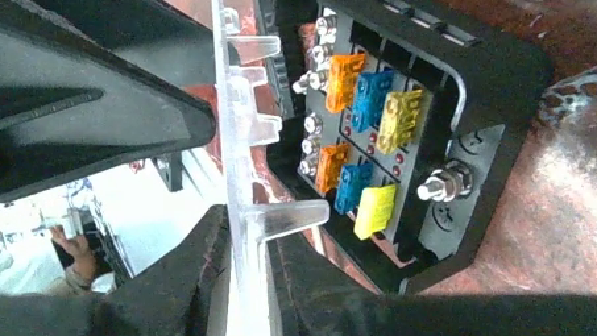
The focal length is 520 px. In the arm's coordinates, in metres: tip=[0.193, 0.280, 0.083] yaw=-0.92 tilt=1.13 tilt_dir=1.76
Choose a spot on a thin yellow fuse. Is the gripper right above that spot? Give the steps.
Thin yellow fuse: pixel (377, 199)
Spot straight below the gripper: (359, 177)
Offset right in the picture ≈ 0.011 m
Offset up in the picture ≈ -0.002 m
Picture right, in the arm's axes = (cos(yaw), sin(yaw)) = (cos(-0.92), sin(-0.92)) = (0.606, -0.796)
Picture up, in the arm's axes = (-sin(yaw), cos(yaw)) = (0.796, 0.606)
Move = offset right · picture right + offset up · picture up = 0.011 · (0.606, -0.796) + (-0.002) · (0.796, 0.606) = (0.005, -0.010) m
Target = tip + move = (0.193, 0.280) + (0.005, -0.010) = (0.198, 0.270) m
Distance to move = √(0.005² + (-0.010)²) = 0.011 m
Lined up (within 0.02 m)? 0.011 < 0.02, so yes
